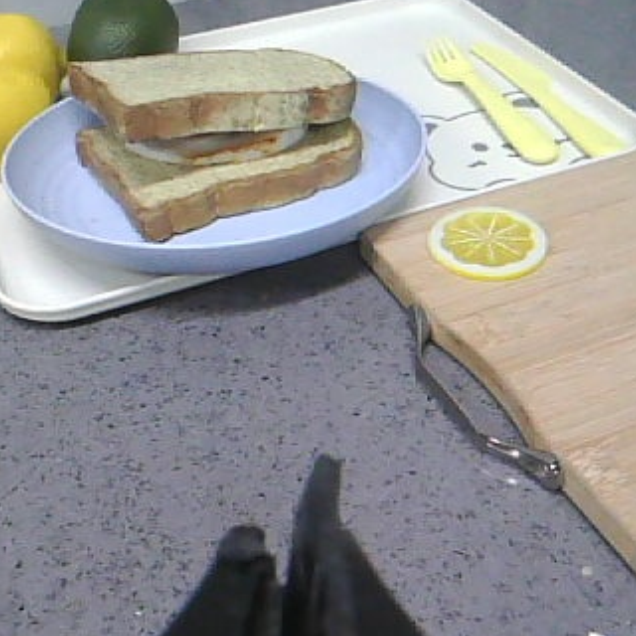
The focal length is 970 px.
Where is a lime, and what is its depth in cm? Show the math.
Pixel: (122, 16)
Opposite edges: (74, 20), (177, 20)
Size in pixels = 177 - 74 = 103 px
True size ≈ 6.4 cm
Depth = focal length × true size / size in pixels = 970 × 6.4 / 103 = 60.3 cm
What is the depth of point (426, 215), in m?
0.497
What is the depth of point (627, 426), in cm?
38.2
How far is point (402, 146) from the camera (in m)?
0.527
